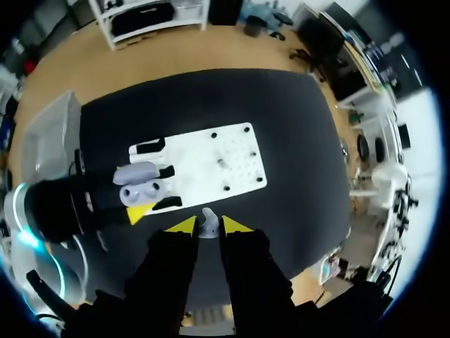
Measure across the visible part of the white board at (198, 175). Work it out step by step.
Real size ≈ 15.7 cm
Edges: (189, 133), (205, 202)
Size in pixels = sqrt((205 - 189)^2 + (202 - 133)^2) = 71 px
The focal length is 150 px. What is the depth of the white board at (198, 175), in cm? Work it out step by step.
Distance = focal length * real size / size in pixels = 150 * 15.7 / 71 = 33.2 cm
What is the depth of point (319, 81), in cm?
148.1
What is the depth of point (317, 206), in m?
0.362
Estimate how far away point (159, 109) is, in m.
0.330
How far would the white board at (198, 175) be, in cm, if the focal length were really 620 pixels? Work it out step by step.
Distance = focal length * real size / size in pixels = 620 * 15.7 / 71 = 137.1 cm
